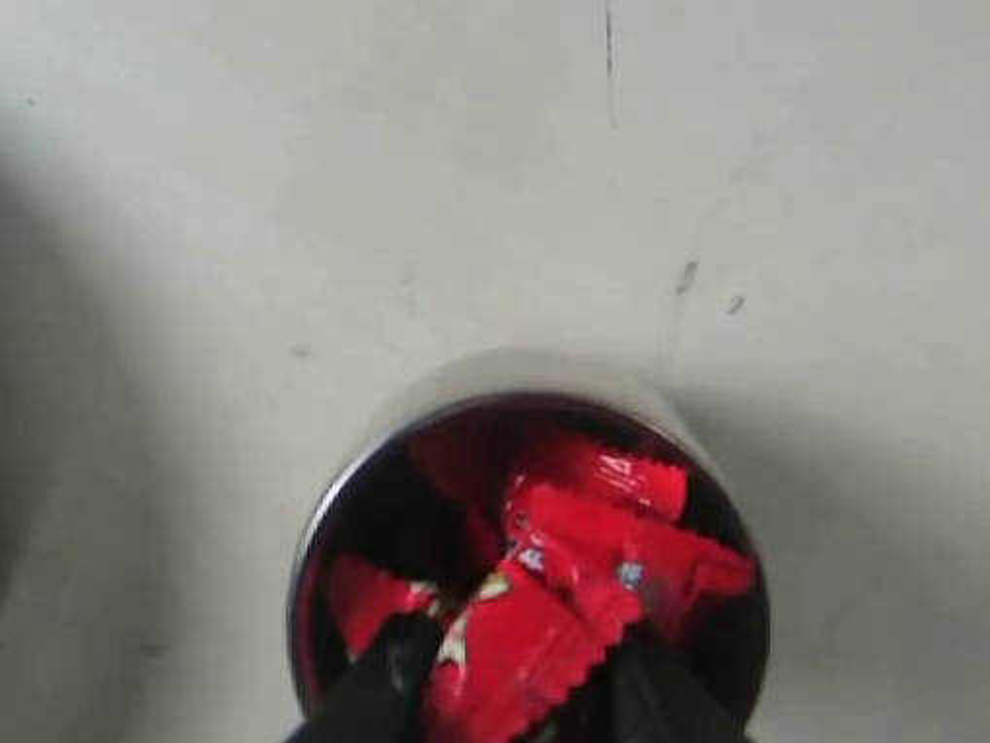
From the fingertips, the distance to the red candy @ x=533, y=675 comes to 2 centimetres.
